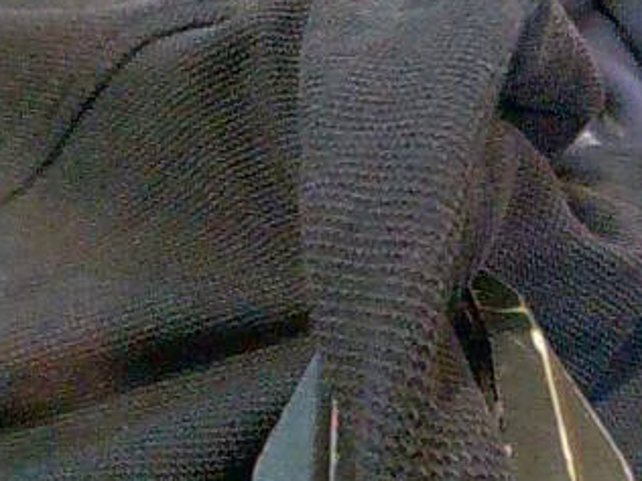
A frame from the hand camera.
Query: distance camera the spot at pixel (x=163, y=415)
(in m) Leave out the unit.
Result: 0.110
Query: If I'm looking through this camera, how far away is the dark shirt at (x=11, y=238) (m)? Leave out the unit.
Result: 0.139
